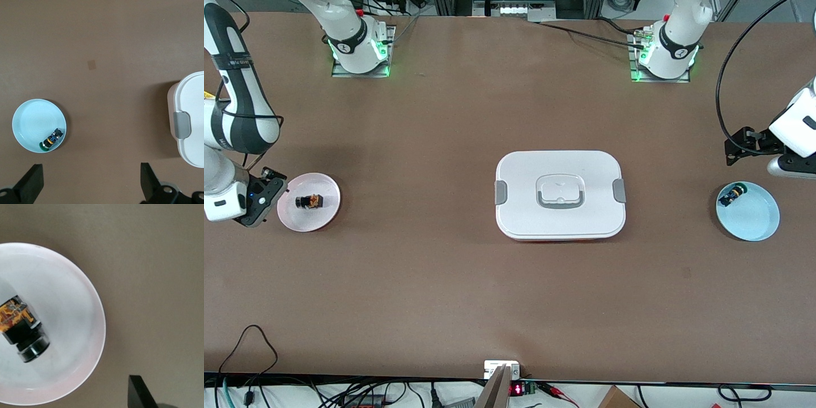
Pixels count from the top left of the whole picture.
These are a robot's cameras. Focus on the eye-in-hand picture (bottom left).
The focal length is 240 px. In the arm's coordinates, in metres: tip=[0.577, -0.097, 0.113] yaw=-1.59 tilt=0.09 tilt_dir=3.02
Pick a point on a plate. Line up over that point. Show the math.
Plate: at (80, 298)
Where the gripper would land: (65, 324)
Gap right in the picture ≈ 0.016 m
Gap up in the picture ≈ 0.031 m
Picture right, in the arm's axes = (cos(yaw), sin(yaw)) = (cos(-1.59), sin(-1.59)) = (-0.019, -1.000)
Picture up, in the arm's axes = (-sin(yaw), cos(yaw)) = (1.000, -0.019)
Move = gap right * picture right + gap up * picture up = 0.016 * (-0.019, -1.000) + 0.031 * (1.000, -0.019) = (0.031, -0.017) m
Goal = tip + move = (0.577, -0.097) + (0.031, -0.017) = (0.608, -0.114) m
Distance to move = sqrt(0.031^2 + (-0.017)^2) = 0.035 m
Lined up before the move (within 0.02 m)? 0.035 >= 0.02, so no
